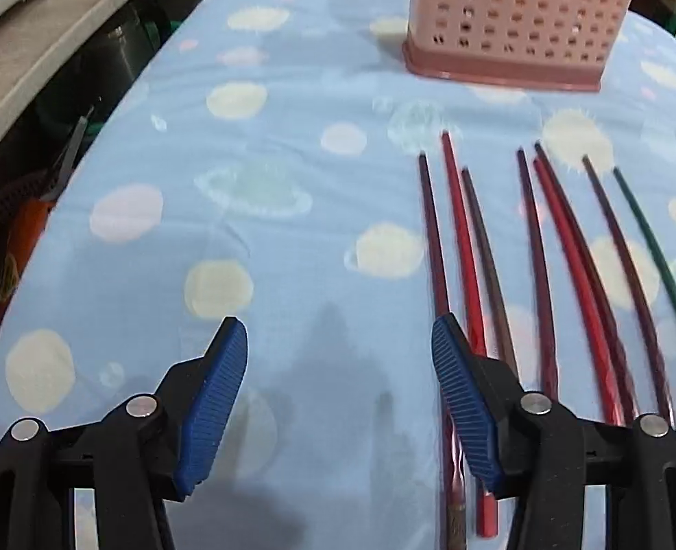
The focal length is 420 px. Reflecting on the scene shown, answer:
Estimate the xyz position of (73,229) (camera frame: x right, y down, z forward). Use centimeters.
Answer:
(-16.2, -2.2, 22.1)

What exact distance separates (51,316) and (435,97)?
0.292 metres

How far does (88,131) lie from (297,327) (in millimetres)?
475

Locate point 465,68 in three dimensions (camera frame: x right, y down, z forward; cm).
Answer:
(10.1, -15.9, 29.1)

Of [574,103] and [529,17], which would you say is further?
[574,103]

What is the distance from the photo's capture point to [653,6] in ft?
2.073

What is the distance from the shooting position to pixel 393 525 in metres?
0.151

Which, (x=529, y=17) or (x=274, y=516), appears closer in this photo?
(x=274, y=516)

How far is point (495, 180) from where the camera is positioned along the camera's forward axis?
0.802ft

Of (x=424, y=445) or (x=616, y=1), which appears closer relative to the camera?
(x=424, y=445)

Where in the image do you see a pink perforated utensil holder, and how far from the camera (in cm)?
(515, 14), 24.7 cm

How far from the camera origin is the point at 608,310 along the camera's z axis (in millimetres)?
195

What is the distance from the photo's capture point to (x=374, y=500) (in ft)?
0.515

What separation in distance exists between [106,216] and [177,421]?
0.633ft

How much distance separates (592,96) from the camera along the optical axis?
0.956 ft

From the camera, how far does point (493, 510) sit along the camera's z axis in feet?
0.492

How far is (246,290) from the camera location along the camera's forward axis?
0.205 meters

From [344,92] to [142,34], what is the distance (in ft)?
1.470
